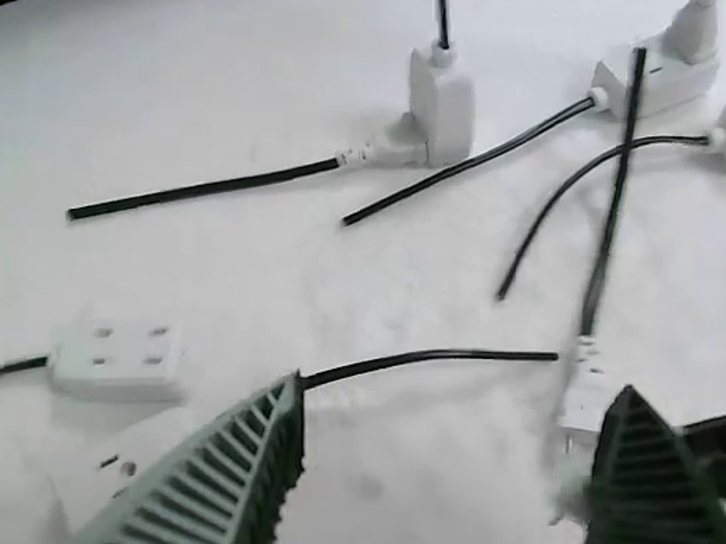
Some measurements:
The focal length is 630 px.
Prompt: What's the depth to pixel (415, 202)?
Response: 10.8 inches

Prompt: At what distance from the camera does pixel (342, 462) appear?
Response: 8.9 inches

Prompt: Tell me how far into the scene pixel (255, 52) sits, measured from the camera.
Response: 12.7 inches

